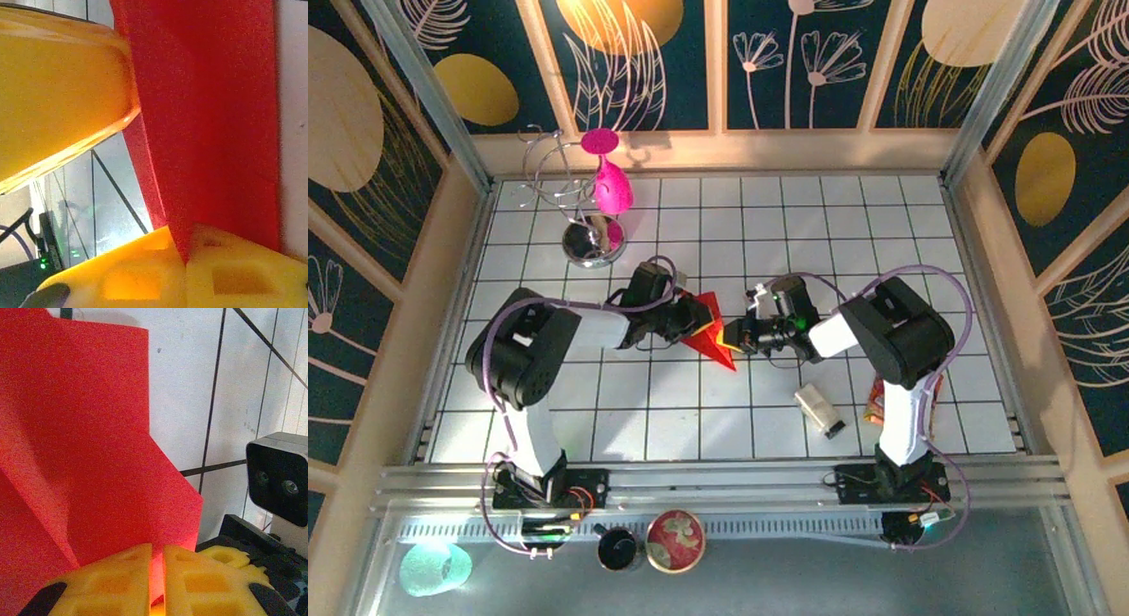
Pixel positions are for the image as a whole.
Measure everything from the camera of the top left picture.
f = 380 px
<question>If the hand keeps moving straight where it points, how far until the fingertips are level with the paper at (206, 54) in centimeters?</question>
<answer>1.0</answer>
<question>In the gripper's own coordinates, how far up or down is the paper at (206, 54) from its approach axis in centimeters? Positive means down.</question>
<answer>-4.6</answer>
